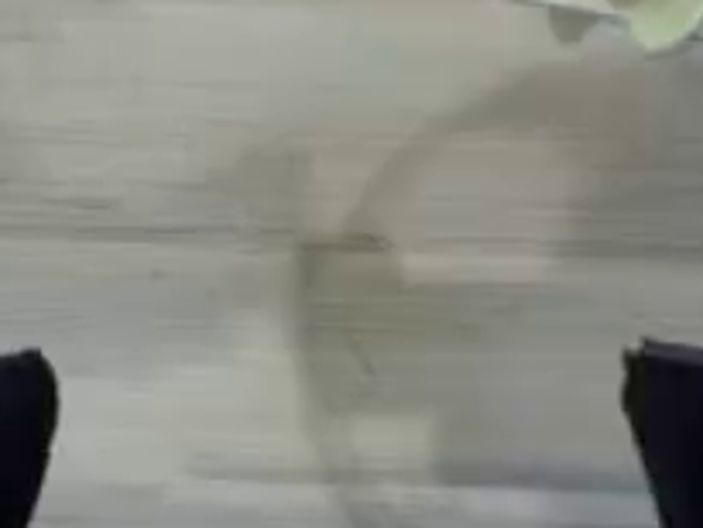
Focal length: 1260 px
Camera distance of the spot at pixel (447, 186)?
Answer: 469 mm
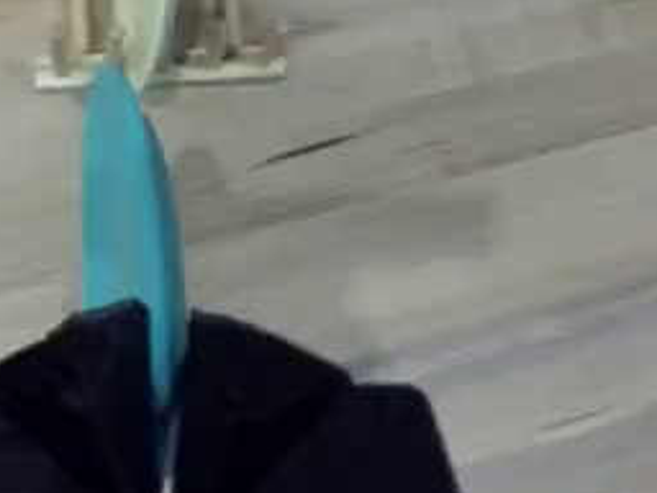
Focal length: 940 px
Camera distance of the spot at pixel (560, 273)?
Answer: 524 mm
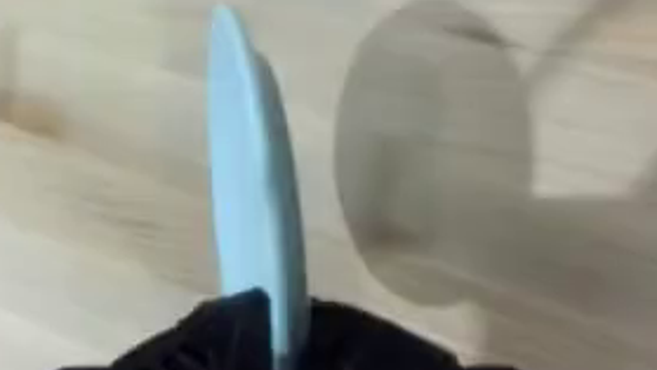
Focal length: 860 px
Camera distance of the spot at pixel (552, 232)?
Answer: 330 mm
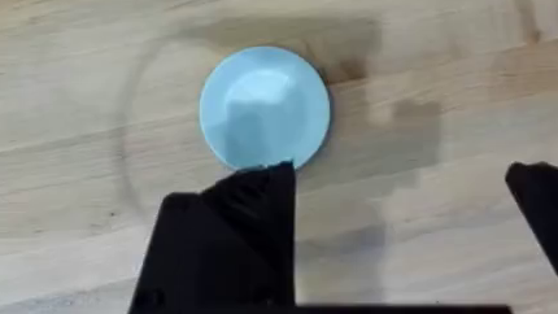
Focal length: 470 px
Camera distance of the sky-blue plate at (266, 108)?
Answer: 421 mm
